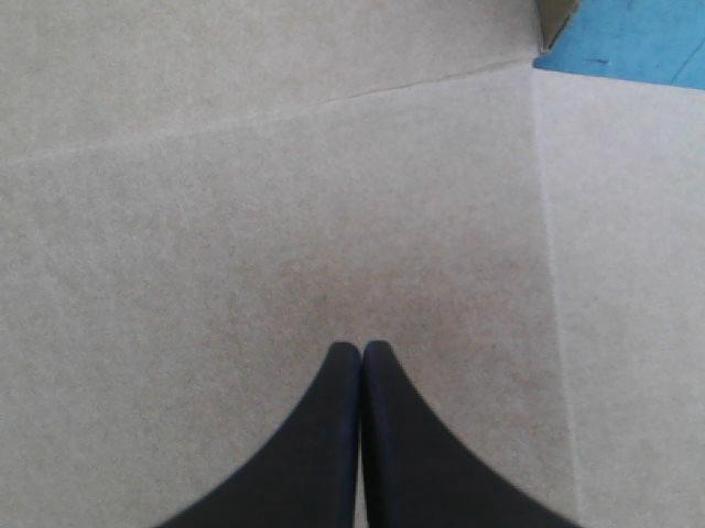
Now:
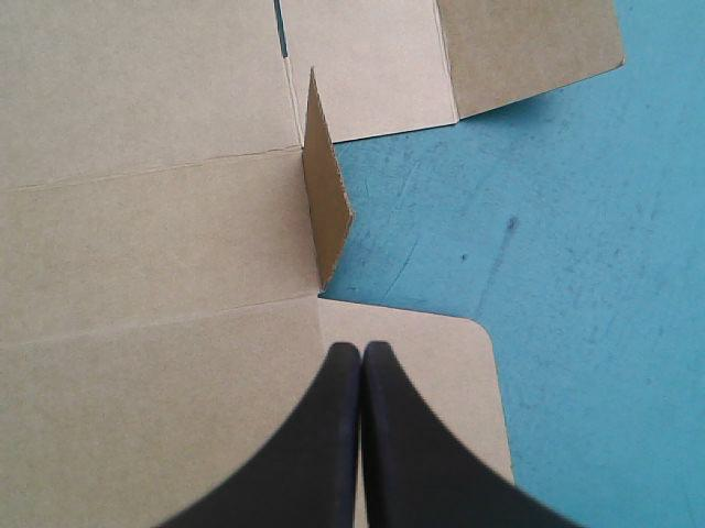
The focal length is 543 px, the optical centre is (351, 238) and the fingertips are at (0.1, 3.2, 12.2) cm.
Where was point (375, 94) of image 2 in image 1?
out of view
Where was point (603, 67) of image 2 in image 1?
out of view
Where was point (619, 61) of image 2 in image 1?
out of view
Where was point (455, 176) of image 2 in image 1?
out of view
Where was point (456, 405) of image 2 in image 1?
out of view
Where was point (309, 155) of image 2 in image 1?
out of view
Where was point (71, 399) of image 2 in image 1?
[95, 257]
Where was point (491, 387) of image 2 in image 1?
out of view
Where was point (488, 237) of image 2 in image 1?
out of view
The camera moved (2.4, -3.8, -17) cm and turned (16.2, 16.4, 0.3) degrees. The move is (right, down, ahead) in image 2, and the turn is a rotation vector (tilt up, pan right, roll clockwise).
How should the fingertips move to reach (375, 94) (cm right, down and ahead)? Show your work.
Same point in image 1: out of view, so can't triangulate
Estimated depth: about 35.7 cm
Right of the camera = (x - centre x) * depth / focal length = (375 - 351) * 35.7 / 543 = 1.6 cm
Down from the camera = (y - centre y) * depth / focal length = (94 - 238) * 35.7 / 543 = -9.5 cm
Offset = (right, down, depth) - fingertips = (1.6, -9.5, 35.7) - (0.1, 3.2, 12.2) = (1.5, -12.7, 23.5) cm
Is that point where the fingertips would close? no
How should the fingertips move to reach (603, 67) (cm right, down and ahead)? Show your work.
Same point in image 1: out of view, so can't triangulate
Estimated depth: about 30.3 cm
Right of the camera: about 13.9 cm
Down from the camera: about -9.4 cm
Offset = (right, down, depth) - fingertips = (13.9, -9.4, 30.3) - (0.1, 3.2, 12.2) = (13.8, -12.6, 18.1) cm
Is that point where the fingertips would close? no
